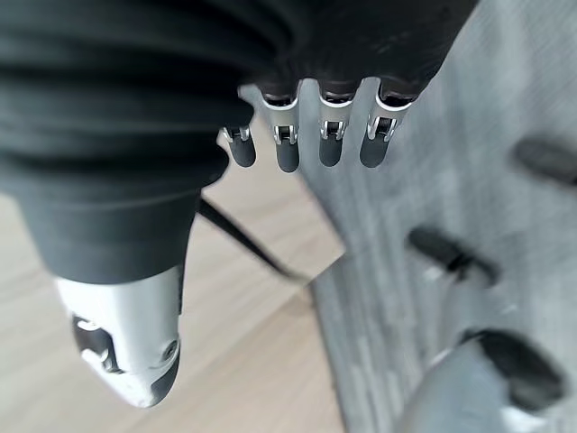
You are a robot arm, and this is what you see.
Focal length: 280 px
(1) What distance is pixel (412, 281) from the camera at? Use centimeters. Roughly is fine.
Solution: ~67 cm
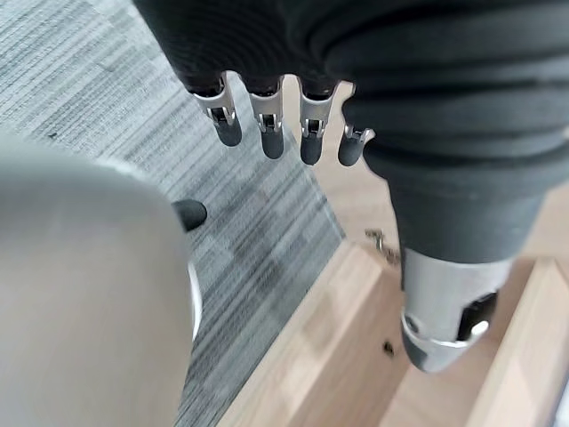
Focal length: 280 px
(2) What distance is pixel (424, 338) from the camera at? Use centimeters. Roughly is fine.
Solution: ~10 cm
